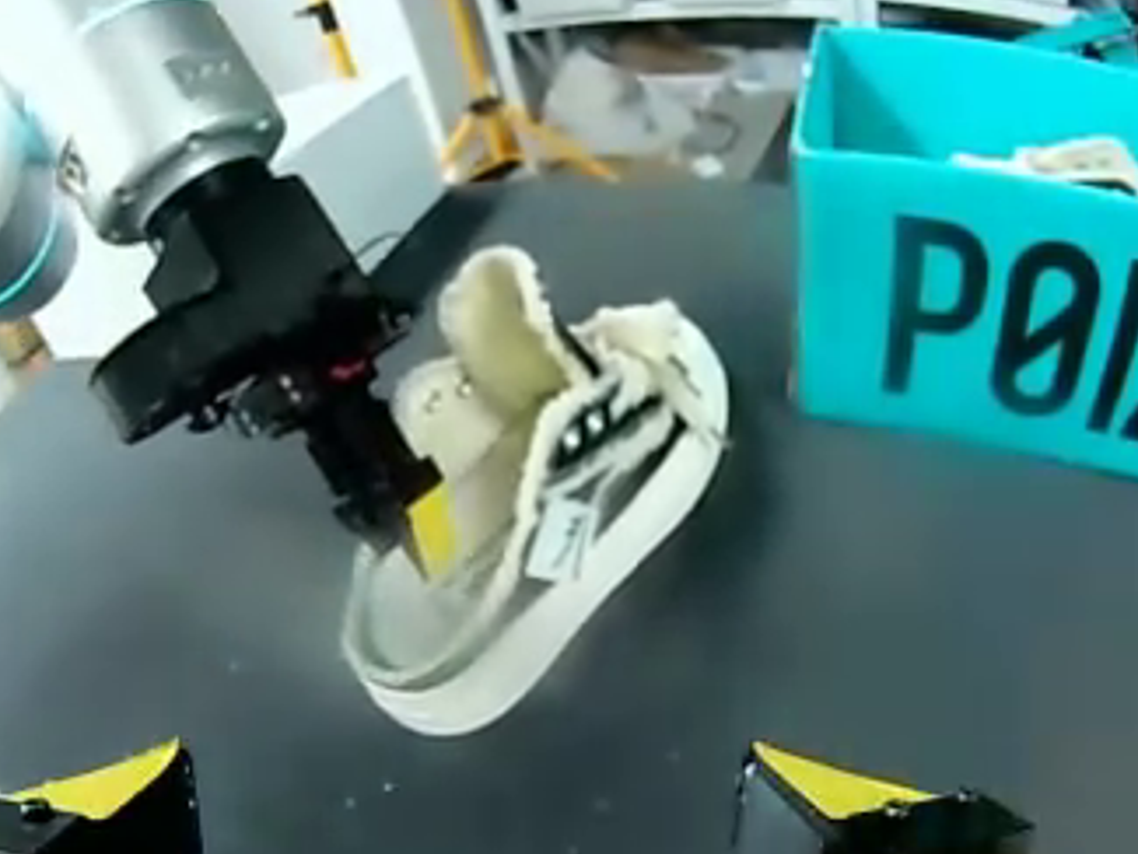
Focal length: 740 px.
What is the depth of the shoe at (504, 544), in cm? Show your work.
True size ≈ 20.5 cm
Opposite edges: (421, 728), (610, 311)
Size in pixels = sqrt((610 - 421)^2 + (728 - 311)^2) = 458 px
Distance from the camera = focal length * true size / size in pixels = 740 * 20.5 / 458 = 33.1 cm
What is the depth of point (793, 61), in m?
1.999
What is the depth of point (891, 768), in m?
0.243
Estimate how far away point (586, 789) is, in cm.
27.7
